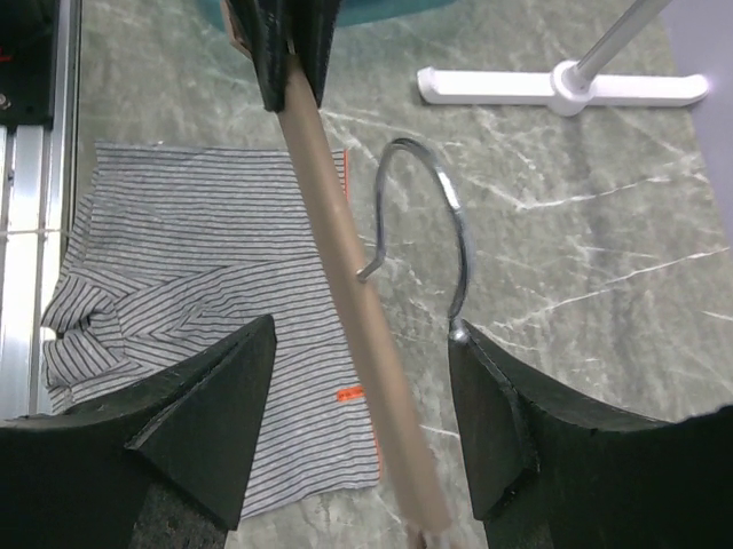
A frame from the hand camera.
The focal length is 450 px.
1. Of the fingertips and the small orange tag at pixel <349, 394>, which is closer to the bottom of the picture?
The small orange tag at pixel <349, 394> is closer to the bottom edge than the fingertips.
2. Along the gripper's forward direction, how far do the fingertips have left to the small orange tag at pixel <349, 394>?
Around 9.8 centimeters forward.
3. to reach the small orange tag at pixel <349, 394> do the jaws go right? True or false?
False
